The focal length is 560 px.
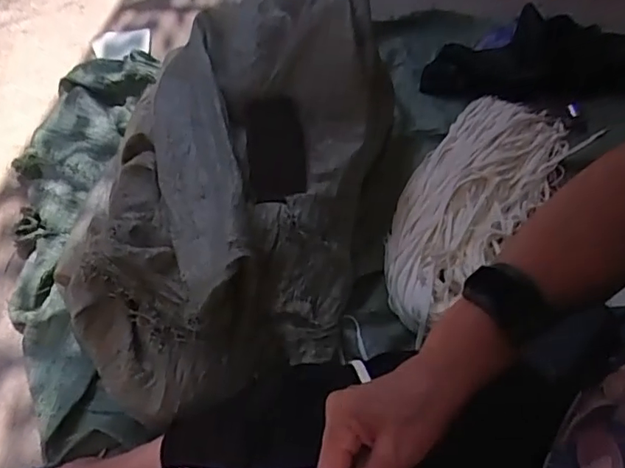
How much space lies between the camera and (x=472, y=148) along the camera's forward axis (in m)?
1.03

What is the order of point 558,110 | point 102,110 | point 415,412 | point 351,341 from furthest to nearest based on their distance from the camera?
point 102,110 → point 558,110 → point 351,341 → point 415,412

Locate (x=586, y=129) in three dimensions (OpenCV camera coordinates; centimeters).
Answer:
(53.5, -20.4, 109.2)

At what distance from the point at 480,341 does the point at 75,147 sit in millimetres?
1028

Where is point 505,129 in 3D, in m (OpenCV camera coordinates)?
(0.361, -0.197, 1.044)

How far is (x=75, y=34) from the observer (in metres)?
1.48

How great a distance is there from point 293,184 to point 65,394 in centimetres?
47.0

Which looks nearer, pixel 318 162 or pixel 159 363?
pixel 159 363

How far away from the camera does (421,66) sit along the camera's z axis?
126.4 cm

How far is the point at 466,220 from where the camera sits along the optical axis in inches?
37.22

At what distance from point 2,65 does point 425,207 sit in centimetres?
114.9

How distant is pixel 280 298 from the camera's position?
812mm

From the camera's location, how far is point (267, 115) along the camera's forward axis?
889 mm

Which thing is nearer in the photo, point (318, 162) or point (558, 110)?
point (318, 162)

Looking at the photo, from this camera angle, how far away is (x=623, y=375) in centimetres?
38.9

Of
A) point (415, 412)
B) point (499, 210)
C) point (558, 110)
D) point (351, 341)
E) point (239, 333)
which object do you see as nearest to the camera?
point (415, 412)

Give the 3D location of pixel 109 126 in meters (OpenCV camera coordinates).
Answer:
(-0.439, -0.232, 1.190)

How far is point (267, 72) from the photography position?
928 mm

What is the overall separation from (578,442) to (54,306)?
0.83 metres

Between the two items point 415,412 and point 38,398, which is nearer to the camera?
point 415,412

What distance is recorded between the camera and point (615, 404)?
37.3 centimetres

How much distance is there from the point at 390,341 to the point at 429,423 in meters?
0.49

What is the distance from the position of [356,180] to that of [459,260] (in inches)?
8.16
